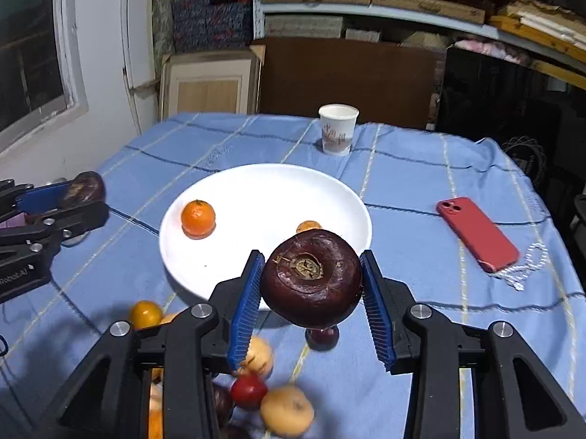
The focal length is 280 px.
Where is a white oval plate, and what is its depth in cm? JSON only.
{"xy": [261, 203], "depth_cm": 40.0}
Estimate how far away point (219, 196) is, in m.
0.391
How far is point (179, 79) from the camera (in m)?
1.376
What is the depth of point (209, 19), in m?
1.322
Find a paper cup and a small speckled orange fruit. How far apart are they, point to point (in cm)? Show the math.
Paper cup: at (337, 118), depth: about 48.6 cm
Small speckled orange fruit: at (197, 216), depth: about 32.3 cm
Offset across the image: about 24.1 cm
Depth offset = 48.6 - 32.3 = 16.3 cm
Straight-line distance = sqrt(offset across the image^2 + depth offset^2) = sqrt(24.1^2 + 16.3^2) = 29.1 cm
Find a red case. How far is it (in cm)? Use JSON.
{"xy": [493, 251], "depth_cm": 31.9}
